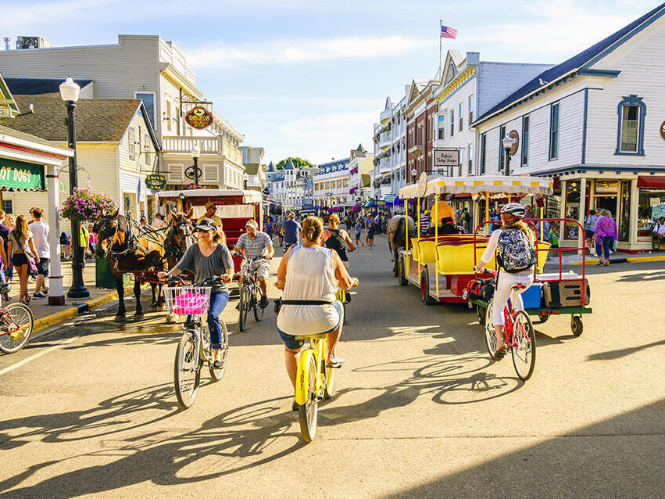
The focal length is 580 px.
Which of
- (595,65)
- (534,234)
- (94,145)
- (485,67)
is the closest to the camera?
(534,234)

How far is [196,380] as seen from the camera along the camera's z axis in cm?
604

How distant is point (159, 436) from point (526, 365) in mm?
3942

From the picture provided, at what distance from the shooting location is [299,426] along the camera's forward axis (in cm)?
530

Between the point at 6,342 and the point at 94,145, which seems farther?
the point at 94,145

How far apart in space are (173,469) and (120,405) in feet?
5.99

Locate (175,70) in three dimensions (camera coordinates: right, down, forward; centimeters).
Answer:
(-938, -1075, 3515)

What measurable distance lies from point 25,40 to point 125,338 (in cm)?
3687

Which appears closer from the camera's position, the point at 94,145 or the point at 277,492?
the point at 277,492

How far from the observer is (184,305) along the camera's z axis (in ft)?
19.2

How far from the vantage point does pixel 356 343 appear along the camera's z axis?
8.52m

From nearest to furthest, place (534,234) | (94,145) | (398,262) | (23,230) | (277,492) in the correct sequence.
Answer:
(277,492) → (534,234) → (23,230) → (398,262) → (94,145)

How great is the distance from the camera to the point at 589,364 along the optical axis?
7076 millimetres

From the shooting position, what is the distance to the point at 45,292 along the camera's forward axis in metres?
13.1

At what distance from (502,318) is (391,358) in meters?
1.67

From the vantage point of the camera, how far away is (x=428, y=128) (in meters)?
46.6

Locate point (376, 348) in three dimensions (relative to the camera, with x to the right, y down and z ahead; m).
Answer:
(0.63, 1.41, 8.22)

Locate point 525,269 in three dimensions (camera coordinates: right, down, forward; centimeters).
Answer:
(224, 23, 659)

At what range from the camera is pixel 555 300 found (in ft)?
27.4

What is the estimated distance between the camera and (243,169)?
47201mm

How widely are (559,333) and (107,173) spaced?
2225cm

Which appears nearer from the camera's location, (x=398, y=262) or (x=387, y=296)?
(x=387, y=296)

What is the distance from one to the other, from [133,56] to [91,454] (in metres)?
32.9
